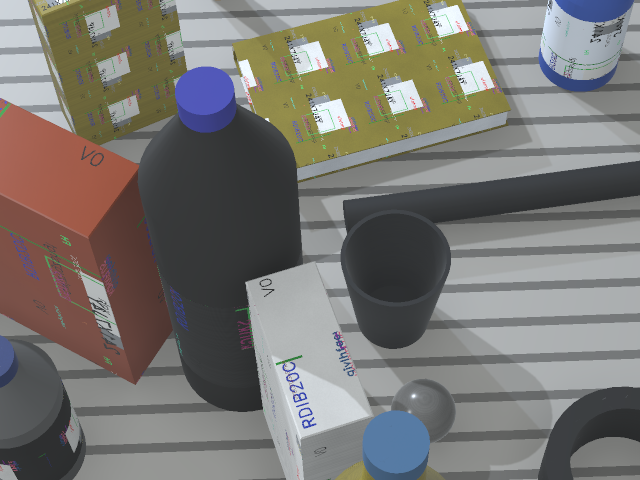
Estimate depth: the surface at 228,419. [centimetres] Reply in plain English.
Depth: 98.2cm.
Roughly how far is the bottle seen at 218,229 from the cup seen at 394,273 in the actual scene (centimetres)? Reply in plain English.
~26.0cm
Give me the depth of the cup seen at 394,273. [centimetres] Reply in plain English.
Depth: 101.3cm.
The book seen at 372,84 or the surface at 434,415: which one is farther away from the camera? Reply in plain English.
The book seen at 372,84, it's more distant.
Now determine: the box seen at 306,375 or the surface at 377,85, which is farther from the camera? Reply in plain English.
The surface at 377,85, it's more distant.
Give me the depth of the bottle seen at 218,229. [centimetres] Reply in plain English.
77.8cm, roughly.
Compute the depth of the surface at 198,346 in camera coordinates. [centimetres] Reply in plain English.
Somewhere near 90.9cm.
Does the surface at 384,94 sit beyond the 49cm mark from the camera? Return a boolean.
True
